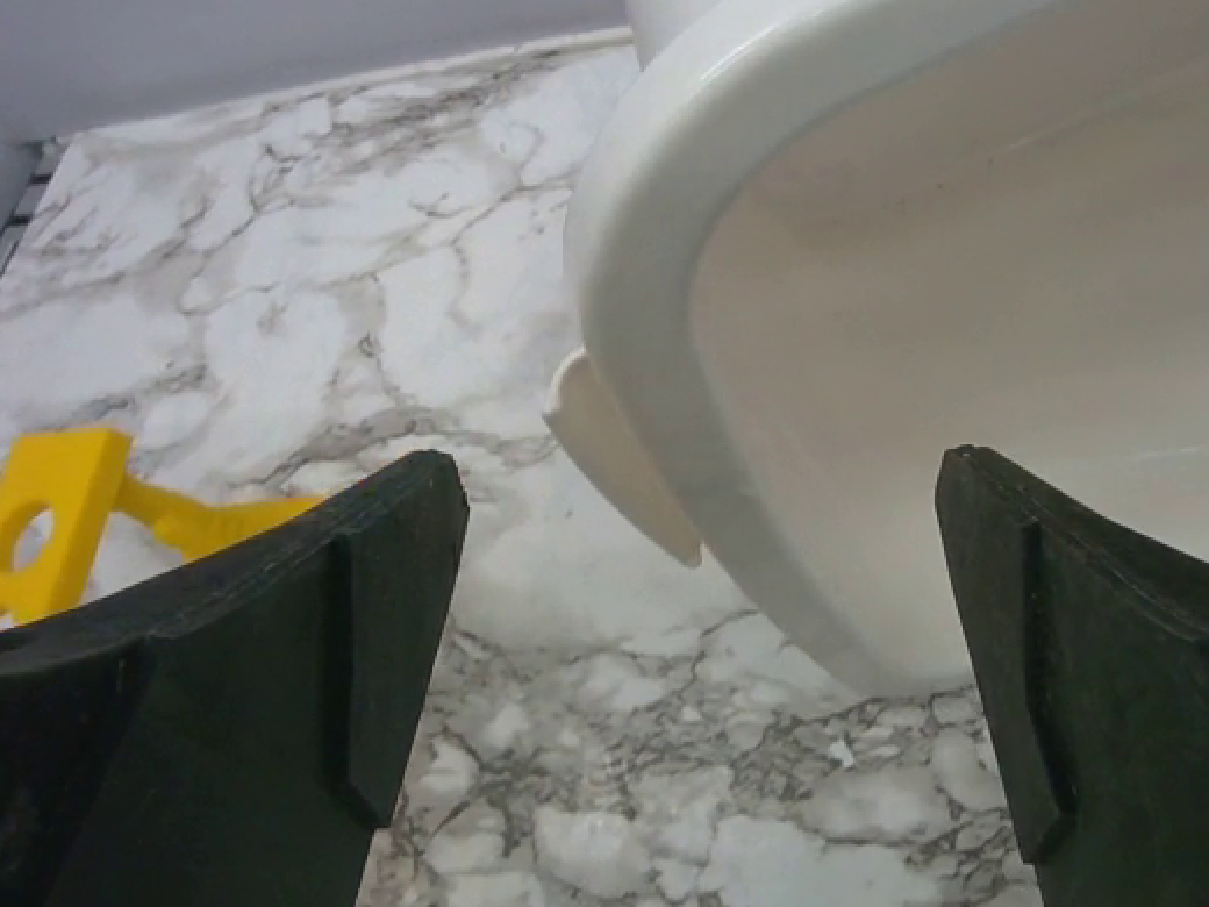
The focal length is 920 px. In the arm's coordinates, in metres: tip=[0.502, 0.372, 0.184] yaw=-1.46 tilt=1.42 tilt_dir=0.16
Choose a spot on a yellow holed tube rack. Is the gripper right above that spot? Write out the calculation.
Yellow holed tube rack: at (66, 475)
Going straight down, the gripper lands at: (699, 474)
Gap right in the image: about -0.228 m
Gap up in the image: about 0.054 m
Image right, in the arm's axes = (cos(yaw), sin(yaw)) = (cos(-1.46), sin(-1.46)) = (0.111, -0.994)
Image up, in the arm's axes = (-sin(yaw), cos(yaw)) = (0.994, 0.111)
Move = gap right * image right + gap up * image up = -0.228 * (0.111, -0.994) + 0.054 * (0.994, 0.111) = (0.028, 0.233) m
Goal = tip + move = (0.502, 0.372) + (0.028, 0.233) = (0.530, 0.605) m
Length of the move = sqrt(0.028^2 + 0.233^2) = 0.235 m
Lined up (within 0.02 m)? 0.235 >= 0.02, so no
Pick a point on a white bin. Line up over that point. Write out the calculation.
White bin: at (1042, 133)
Going straight down, the gripper lands at: (699, 474)
Gap right in the image: about 0.086 m
Gap up in the image: about 0.187 m
Image right, in the arm's axes = (cos(yaw), sin(yaw)) = (cos(-1.46), sin(-1.46)) = (0.111, -0.994)
Image up, in the arm's axes = (-sin(yaw), cos(yaw)) = (0.994, 0.111)
Move = gap right * image right + gap up * image up = 0.086 * (0.111, -0.994) + 0.187 * (0.994, 0.111) = (0.195, -0.065) m
Goal = tip + move = (0.502, 0.372) + (0.195, -0.065) = (0.697, 0.307) m
Length of the move = sqrt(0.195^2 + (-0.065)^2) = 0.206 m
Lined up to begin with (within 0.02 m)? 0.206 >= 0.02, so no
